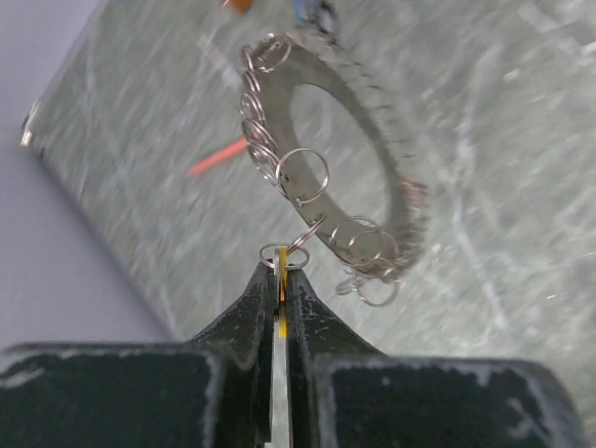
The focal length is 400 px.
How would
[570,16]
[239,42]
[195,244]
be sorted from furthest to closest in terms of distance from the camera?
[195,244]
[239,42]
[570,16]

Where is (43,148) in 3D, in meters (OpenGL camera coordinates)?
(-0.372, 0.110, -0.570)

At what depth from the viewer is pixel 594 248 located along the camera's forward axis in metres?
0.340

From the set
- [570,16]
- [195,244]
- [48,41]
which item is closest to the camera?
[570,16]

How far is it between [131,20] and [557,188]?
0.506 m

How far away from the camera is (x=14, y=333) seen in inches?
15.98

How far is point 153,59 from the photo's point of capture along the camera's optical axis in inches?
19.03

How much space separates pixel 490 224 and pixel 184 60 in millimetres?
379

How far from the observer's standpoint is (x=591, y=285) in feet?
1.125

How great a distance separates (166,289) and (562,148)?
44.9 cm

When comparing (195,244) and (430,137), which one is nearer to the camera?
(430,137)

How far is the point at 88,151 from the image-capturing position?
0.536 metres

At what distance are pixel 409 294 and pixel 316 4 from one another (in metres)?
0.306

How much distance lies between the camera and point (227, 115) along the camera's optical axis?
45.3 cm

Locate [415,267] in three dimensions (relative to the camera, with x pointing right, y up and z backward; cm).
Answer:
(11.4, -4.2, -39.4)

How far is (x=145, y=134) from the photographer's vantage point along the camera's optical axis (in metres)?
0.497

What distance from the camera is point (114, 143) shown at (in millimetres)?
518

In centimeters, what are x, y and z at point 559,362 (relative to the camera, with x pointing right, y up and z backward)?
(22.9, -12.1, -35.7)

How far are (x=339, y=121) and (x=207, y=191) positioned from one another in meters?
0.174

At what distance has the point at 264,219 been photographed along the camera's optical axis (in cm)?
44.8

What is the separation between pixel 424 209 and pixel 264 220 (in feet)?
0.558

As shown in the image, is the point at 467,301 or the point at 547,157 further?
the point at 467,301

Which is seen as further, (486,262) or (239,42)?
(239,42)
